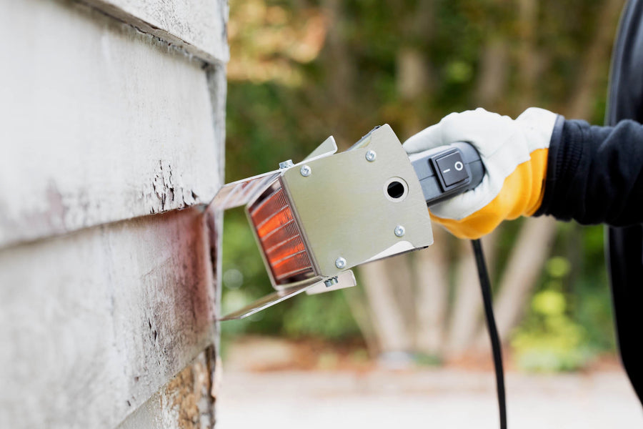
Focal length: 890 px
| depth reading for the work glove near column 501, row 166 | 72.1 cm. |
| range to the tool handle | 69.9 cm. |
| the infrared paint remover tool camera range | 62.0 cm. |
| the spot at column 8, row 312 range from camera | 44.7 cm. |
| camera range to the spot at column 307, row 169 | 61.0 cm. |
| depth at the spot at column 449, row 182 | 69.9 cm. |
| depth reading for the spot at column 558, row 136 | 74.5 cm. |
